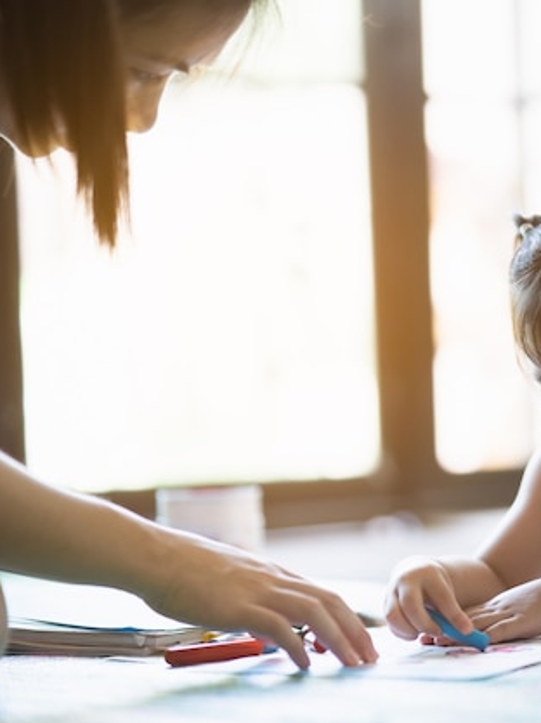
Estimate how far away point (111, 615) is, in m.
1.39
